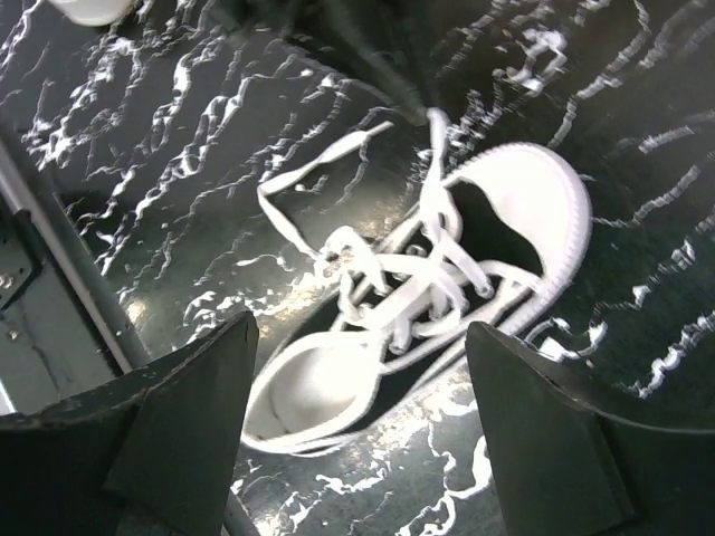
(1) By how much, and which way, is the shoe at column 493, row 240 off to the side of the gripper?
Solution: 7.6 centimeters right
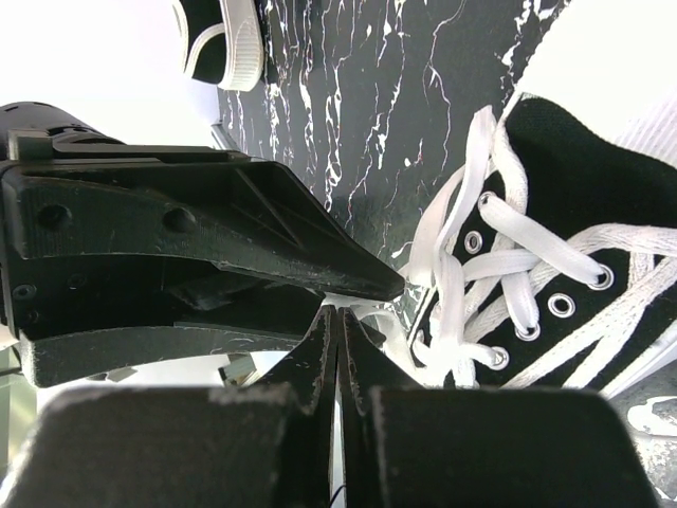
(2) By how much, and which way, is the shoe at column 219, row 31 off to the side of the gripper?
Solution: 12.0 centimeters left
